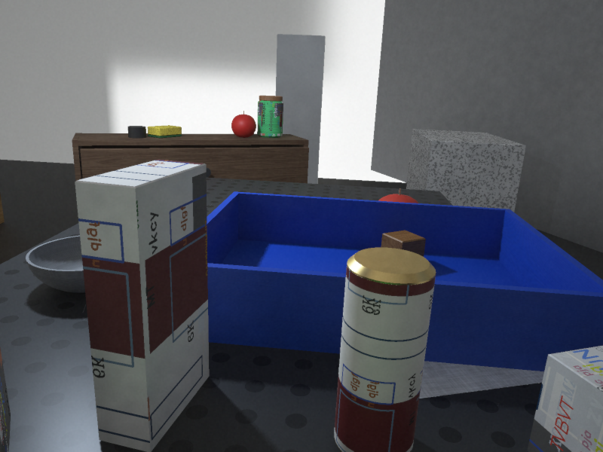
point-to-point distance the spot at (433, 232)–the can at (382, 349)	444 mm
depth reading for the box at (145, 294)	281 mm
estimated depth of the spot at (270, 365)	410 mm
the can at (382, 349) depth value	276 mm
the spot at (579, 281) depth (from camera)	456 mm
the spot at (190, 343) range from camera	348 mm
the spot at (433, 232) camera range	691 mm
